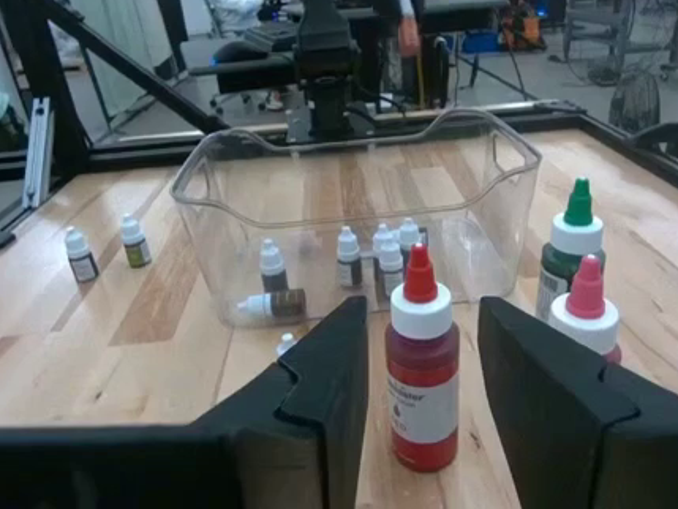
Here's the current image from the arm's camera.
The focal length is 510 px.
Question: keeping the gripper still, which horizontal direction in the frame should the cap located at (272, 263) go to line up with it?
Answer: right

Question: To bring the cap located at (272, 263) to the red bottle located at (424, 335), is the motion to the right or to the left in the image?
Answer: right

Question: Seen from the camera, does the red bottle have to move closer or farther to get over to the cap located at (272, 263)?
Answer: farther

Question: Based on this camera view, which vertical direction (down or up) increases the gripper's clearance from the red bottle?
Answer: up

